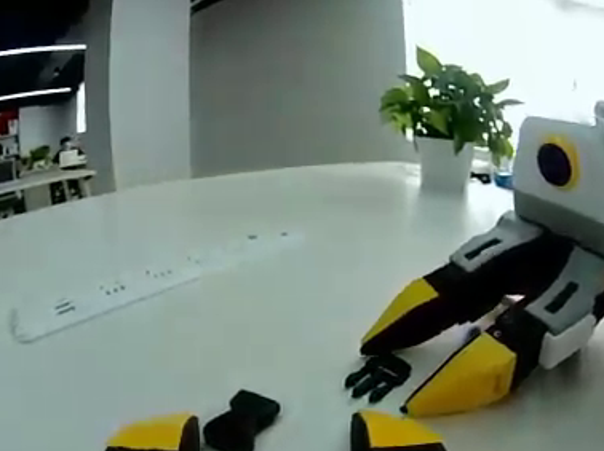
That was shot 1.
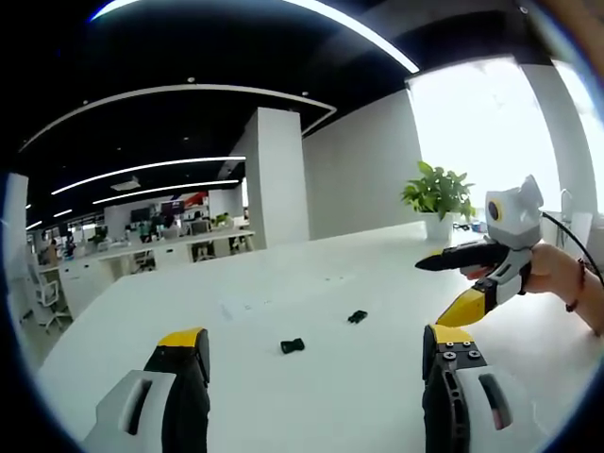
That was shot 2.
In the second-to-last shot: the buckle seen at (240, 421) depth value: 11.0 cm.
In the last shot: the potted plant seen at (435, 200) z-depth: 70.6 cm.
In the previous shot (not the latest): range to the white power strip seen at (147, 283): 24.4 cm.
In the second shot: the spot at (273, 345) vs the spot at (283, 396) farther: The spot at (273, 345).
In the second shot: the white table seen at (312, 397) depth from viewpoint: 14.8 cm.
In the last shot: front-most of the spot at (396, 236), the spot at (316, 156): The spot at (396, 236).
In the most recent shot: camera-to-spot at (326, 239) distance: 111.5 cm.
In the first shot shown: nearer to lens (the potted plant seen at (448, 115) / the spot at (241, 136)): The potted plant seen at (448, 115).
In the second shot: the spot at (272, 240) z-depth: 261.5 cm.
